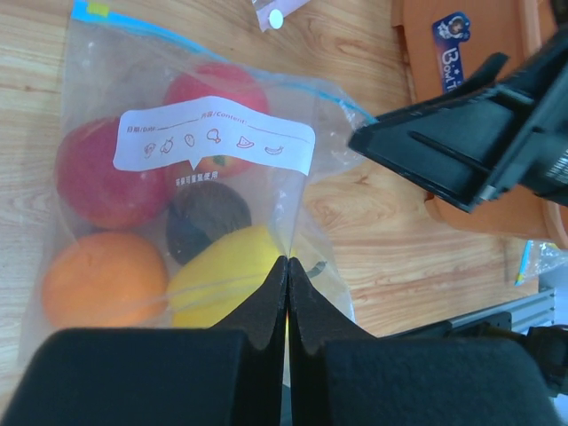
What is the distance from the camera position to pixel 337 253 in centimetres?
40.4

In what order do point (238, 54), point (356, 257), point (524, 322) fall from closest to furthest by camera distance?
point (238, 54), point (356, 257), point (524, 322)

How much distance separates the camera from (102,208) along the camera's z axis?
0.224 m

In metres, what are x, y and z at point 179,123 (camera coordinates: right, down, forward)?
(-0.067, -0.056, 0.209)

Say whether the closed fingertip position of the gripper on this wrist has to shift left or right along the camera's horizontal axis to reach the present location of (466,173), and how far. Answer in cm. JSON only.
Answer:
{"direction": "right", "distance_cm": 10.1}

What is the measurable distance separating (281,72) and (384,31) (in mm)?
175

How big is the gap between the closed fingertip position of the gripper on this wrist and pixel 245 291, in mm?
54

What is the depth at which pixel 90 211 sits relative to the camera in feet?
0.745

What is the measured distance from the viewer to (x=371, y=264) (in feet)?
1.427

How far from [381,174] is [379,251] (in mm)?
98

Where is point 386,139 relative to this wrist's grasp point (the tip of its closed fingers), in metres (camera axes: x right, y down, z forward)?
(0.057, -0.064, 0.050)

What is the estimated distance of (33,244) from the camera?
9.71 inches

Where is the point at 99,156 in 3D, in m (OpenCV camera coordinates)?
(-0.123, -0.038, 0.223)

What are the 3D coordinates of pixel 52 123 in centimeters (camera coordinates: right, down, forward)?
(-17.4, -6.7, 25.1)

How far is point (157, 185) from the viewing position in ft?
0.733

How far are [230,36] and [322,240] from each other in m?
0.228

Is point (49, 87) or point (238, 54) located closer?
point (49, 87)

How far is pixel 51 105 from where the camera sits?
25.1cm

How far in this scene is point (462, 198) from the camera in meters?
0.196

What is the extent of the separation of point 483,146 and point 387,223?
26.8cm

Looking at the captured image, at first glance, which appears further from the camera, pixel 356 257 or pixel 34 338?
pixel 356 257

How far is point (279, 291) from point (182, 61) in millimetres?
256

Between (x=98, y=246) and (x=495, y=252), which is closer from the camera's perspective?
(x=98, y=246)

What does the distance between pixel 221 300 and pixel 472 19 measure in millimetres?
371

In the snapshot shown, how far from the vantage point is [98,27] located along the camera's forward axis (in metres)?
0.265

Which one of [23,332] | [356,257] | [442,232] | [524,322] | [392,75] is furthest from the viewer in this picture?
[524,322]

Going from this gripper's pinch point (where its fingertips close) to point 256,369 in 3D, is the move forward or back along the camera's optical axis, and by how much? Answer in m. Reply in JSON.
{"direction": "back", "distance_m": 0.106}
